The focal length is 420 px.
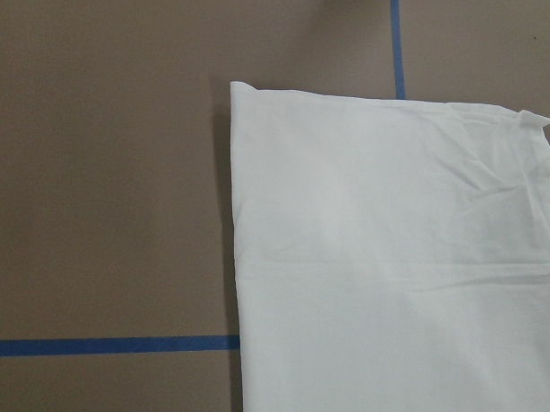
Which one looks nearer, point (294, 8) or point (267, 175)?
point (267, 175)

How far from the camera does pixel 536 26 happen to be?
0.48 metres

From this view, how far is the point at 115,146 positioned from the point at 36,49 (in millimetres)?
92

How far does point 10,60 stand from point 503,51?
0.47 meters

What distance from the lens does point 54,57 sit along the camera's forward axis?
311 mm

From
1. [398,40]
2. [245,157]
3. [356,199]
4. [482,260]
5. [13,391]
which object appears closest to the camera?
[13,391]

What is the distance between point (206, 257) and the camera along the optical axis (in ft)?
1.02

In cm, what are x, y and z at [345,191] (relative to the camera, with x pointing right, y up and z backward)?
(5.9, 1.2, -35.3)

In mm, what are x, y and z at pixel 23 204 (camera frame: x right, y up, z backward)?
(-170, 1, -282)

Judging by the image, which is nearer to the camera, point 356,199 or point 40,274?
point 40,274

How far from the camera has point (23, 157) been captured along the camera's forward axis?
11.37 inches

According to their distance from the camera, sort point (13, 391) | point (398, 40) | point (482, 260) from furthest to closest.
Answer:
point (398, 40), point (482, 260), point (13, 391)

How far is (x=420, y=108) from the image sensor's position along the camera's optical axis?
0.40 meters

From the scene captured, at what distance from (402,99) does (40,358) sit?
1.184 ft

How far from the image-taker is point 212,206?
1.052ft

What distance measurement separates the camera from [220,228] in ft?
1.04

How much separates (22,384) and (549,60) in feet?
1.91

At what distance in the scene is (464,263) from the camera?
37.2cm

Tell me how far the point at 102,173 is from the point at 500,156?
367 mm

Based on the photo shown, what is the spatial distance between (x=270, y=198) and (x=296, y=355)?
0.395ft

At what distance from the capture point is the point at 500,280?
1.247ft

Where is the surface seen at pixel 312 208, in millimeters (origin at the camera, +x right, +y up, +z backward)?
(31, -2, -340)

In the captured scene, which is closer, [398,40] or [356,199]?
[356,199]
